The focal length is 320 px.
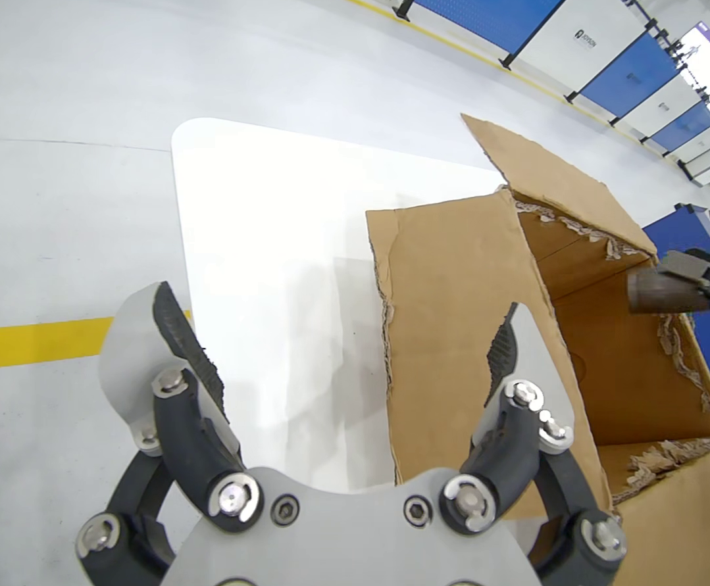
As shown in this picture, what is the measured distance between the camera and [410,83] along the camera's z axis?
83.62 inches

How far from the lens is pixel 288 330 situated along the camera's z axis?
28.9 cm

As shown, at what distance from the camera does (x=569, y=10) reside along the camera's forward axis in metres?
2.755

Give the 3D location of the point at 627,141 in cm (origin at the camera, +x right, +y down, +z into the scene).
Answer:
(385.1, -213.7, 423.9)

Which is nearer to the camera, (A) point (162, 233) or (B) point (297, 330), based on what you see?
(B) point (297, 330)

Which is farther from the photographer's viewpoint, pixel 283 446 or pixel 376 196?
pixel 376 196

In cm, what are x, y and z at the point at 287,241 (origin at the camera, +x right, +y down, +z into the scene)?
(-7.0, -5.4, 32.6)

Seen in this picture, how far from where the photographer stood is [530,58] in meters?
3.208

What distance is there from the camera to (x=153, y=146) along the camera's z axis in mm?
1061

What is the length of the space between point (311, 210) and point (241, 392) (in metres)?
0.207

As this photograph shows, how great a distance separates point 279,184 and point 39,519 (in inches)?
35.22

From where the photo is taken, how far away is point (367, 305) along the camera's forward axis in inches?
13.50

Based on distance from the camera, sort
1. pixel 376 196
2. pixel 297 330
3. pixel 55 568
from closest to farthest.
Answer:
1. pixel 297 330
2. pixel 376 196
3. pixel 55 568

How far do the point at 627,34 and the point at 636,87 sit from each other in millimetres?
910

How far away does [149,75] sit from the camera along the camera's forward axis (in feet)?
3.815

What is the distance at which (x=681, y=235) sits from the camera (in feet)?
3.093

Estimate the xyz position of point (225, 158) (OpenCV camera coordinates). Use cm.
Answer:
(-13.8, -14.3, 32.8)

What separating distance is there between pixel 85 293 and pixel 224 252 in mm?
797

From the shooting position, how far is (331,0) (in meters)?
2.100

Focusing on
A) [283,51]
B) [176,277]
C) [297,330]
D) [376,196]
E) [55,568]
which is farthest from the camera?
[283,51]

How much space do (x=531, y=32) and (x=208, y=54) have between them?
10.646ft

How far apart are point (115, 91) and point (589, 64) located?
15.082 ft

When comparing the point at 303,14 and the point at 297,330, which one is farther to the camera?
the point at 303,14
